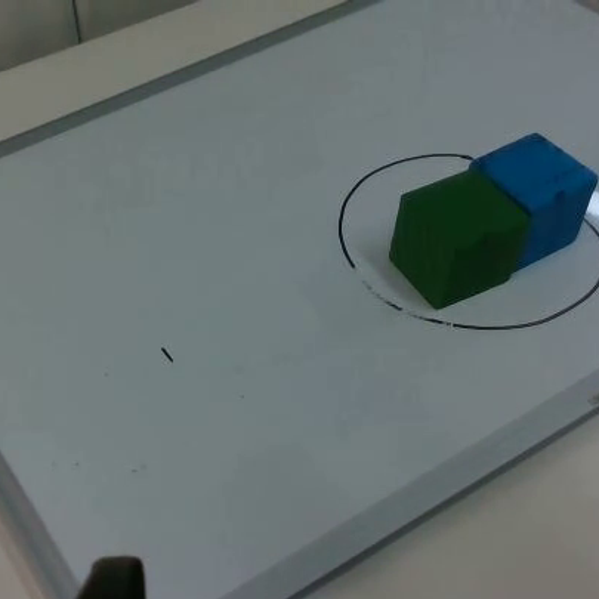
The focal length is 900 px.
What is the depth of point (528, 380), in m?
0.478
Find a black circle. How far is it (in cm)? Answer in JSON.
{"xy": [547, 318], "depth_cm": 50.5}
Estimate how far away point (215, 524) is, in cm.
43.5
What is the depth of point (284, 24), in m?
0.730
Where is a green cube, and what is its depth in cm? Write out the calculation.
Position in the image: (462, 232)
Endpoints: (394, 262), (523, 211)
Size in pixels = √((523 - 394)² + (262 - 211)²) = 139 px
True size ≈ 7.4 cm
Distance = focal length · true size / size in pixels = 900 · 7.4 / 139 = 47.9 cm
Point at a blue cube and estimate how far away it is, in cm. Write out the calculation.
Position in the image: (531, 169)
Endpoints: (519, 140), (568, 244)
Size in pixels = √((568 - 519)² + (244 - 140)²) = 115 px
True size ≈ 6.7 cm
Distance = focal length · true size / size in pixels = 900 · 6.7 / 115 = 52.4 cm
